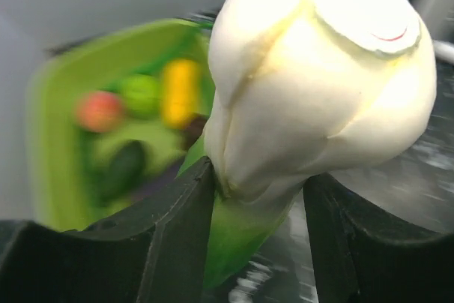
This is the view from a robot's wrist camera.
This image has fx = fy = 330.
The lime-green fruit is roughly fifty-four millimetres across.
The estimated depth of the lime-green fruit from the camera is four hundred eighty-four millimetres.
